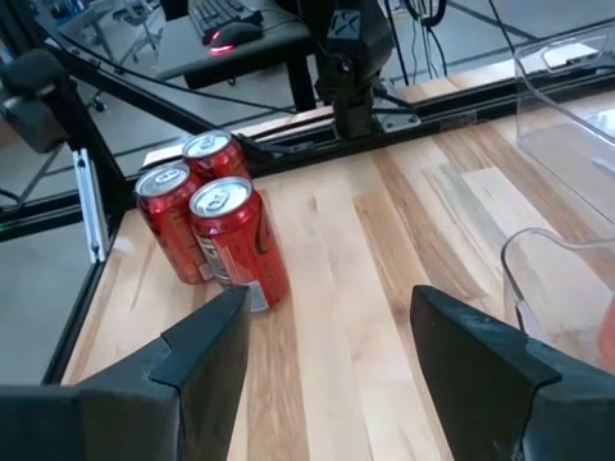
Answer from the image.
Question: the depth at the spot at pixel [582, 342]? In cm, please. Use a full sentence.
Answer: The depth of the spot at pixel [582, 342] is 31.8cm.

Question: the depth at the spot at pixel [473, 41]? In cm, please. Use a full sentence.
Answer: The depth of the spot at pixel [473, 41] is 309.4cm.

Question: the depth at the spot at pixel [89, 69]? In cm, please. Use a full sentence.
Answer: The depth of the spot at pixel [89, 69] is 48.7cm.

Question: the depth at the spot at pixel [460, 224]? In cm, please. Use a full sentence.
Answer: The depth of the spot at pixel [460, 224] is 44.4cm.

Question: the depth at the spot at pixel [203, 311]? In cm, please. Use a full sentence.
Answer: The depth of the spot at pixel [203, 311] is 8.6cm.

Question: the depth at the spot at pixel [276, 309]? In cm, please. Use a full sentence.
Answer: The depth of the spot at pixel [276, 309] is 40.3cm.

